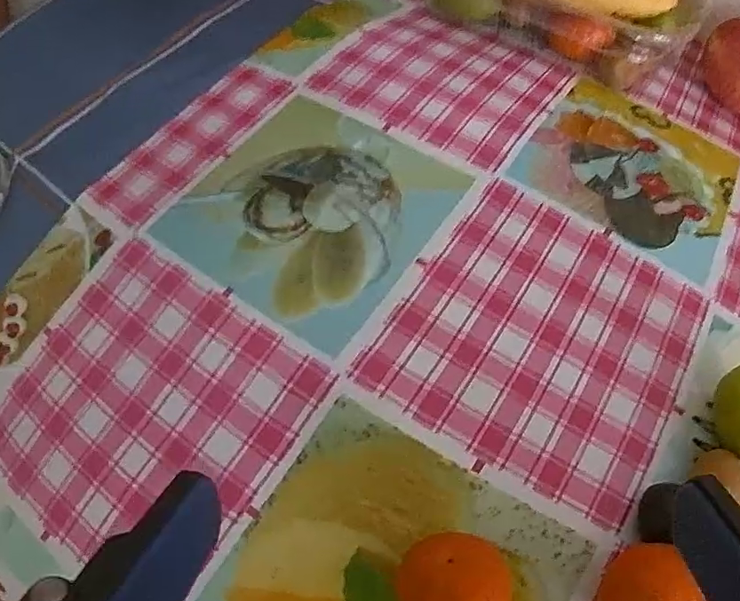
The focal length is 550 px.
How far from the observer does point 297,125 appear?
27.8 centimetres

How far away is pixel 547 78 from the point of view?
0.984 feet

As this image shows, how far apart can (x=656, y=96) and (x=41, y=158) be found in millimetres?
383

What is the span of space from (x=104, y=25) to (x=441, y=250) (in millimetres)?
324

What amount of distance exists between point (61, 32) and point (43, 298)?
0.258 metres

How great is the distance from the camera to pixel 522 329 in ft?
0.718

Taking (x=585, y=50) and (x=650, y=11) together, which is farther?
(x=585, y=50)

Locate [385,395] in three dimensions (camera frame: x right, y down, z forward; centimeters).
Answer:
(0.6, 3.6, 20.5)

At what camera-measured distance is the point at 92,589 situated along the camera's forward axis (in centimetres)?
6.7

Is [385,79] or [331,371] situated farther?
[385,79]

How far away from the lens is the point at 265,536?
0.180 metres

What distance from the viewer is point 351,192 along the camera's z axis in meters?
0.255

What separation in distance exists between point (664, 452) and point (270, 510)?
156 mm

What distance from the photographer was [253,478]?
191 mm

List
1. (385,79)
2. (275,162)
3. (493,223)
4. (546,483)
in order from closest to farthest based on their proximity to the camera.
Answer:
(546,483) < (493,223) < (275,162) < (385,79)

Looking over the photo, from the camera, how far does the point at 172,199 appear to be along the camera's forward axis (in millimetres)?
254

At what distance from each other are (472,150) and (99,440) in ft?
0.719

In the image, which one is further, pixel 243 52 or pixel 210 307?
pixel 243 52

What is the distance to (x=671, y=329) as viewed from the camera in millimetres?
217

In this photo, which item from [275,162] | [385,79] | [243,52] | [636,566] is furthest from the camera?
[243,52]

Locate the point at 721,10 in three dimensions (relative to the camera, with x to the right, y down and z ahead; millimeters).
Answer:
(259, -228, 309)

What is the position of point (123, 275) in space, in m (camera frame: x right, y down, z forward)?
(-0.113, -0.012, 0.232)

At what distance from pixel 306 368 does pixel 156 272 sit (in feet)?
0.277
